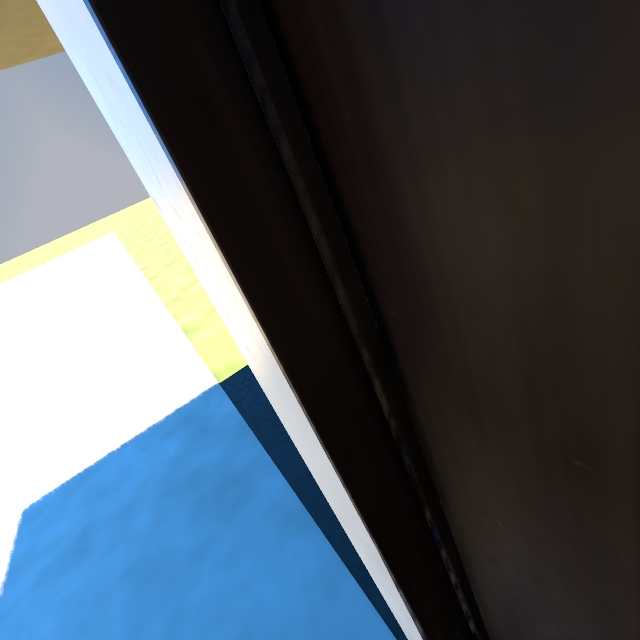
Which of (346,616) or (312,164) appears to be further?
(346,616)

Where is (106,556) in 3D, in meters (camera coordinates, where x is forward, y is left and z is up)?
(2.007, 1.136, -1.258)

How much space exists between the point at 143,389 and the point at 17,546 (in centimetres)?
143.1

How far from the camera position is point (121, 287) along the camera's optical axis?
8.099 metres

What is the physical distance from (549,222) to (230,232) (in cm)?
15.4

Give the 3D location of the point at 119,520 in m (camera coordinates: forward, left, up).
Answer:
(2.198, 1.168, -1.168)

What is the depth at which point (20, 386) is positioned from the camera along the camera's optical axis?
195.47 inches

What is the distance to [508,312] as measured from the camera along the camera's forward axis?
16.2cm

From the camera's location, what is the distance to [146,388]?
138.91 inches

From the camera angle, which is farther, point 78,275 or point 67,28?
point 78,275

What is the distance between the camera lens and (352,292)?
0.245m

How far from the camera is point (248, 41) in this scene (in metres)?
0.180

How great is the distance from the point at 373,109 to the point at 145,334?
522.7 centimetres

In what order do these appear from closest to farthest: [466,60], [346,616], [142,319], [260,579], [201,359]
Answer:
[466,60]
[346,616]
[260,579]
[201,359]
[142,319]

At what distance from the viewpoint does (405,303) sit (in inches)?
8.88

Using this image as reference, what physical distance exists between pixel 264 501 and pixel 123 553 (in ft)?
2.651

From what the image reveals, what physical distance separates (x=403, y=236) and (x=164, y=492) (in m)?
2.521

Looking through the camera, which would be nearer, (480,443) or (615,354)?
(615,354)

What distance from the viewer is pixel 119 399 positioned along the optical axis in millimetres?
3544

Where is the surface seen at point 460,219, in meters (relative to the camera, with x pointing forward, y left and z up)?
(0.156, -0.058, 0.041)

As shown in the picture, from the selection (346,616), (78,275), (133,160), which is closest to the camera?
(133,160)

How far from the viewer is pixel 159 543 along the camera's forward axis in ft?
6.396

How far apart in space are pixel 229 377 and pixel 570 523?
10.062 feet
